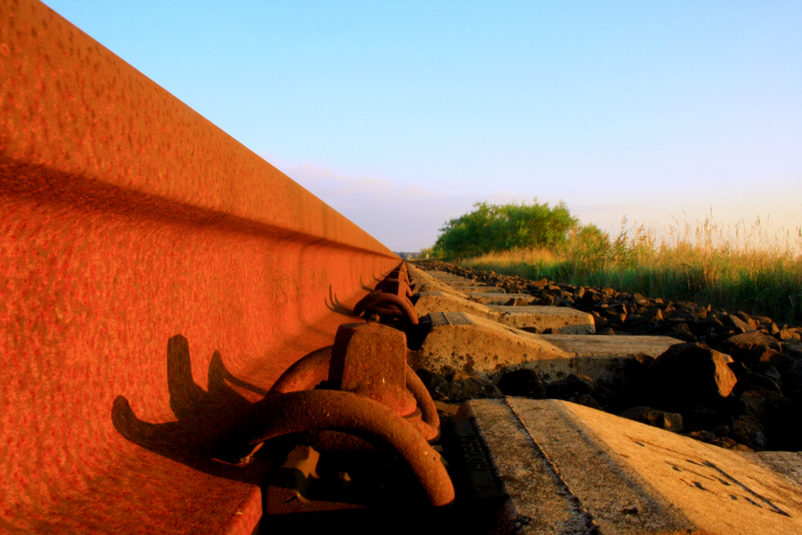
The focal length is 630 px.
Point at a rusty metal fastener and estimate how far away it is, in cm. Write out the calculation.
Position in the image: (348, 422)
Edges: (252, 404), (444, 467)
Size in pixels = √((444 − 252)² + (467 − 404)²) = 202 px
Actual size ≈ 12.1 cm
Depth = focal length × actual size / size in pixels = 630 × 12.1 / 202 = 37.7 cm
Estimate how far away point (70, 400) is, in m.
0.348
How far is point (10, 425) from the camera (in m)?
0.314
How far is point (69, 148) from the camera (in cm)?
29.8
